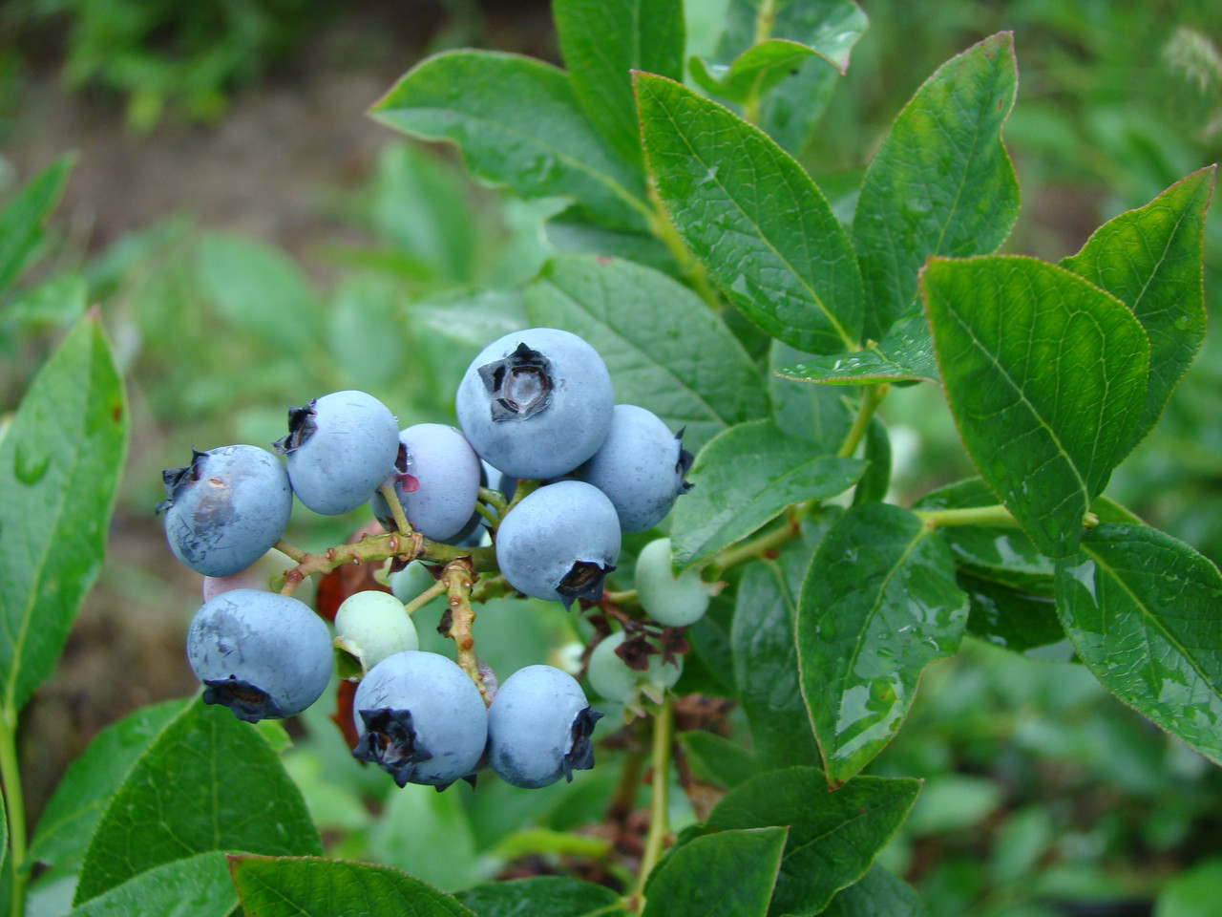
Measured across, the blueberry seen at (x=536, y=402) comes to 15mm.
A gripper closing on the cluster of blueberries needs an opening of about 50mm.
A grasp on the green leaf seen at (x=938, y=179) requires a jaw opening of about 17mm.
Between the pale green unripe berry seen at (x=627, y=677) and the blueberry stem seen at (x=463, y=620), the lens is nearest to the blueberry stem.
